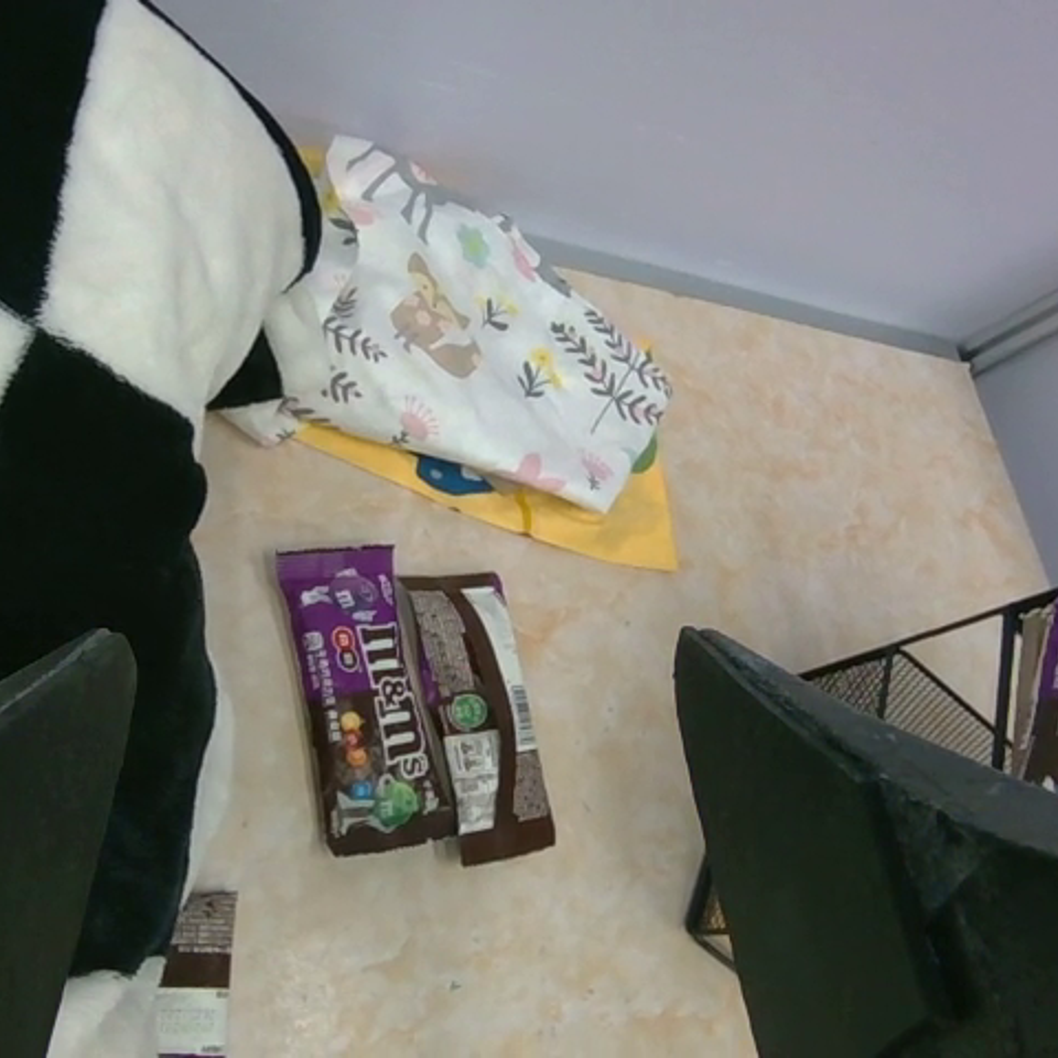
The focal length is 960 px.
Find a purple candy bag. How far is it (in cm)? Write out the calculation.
Location: (389, 810)
Opposite edges: (339, 550), (394, 847)
Size in the image = √((394 - 339)² + (847 - 550)²) = 302 px
True size ≈ 13.6 cm
Depth = focal length × true size / size in the image = 960 × 13.6 / 302 = 43.2 cm
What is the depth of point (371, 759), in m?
0.421
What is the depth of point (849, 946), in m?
0.093
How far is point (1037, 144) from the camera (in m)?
0.648
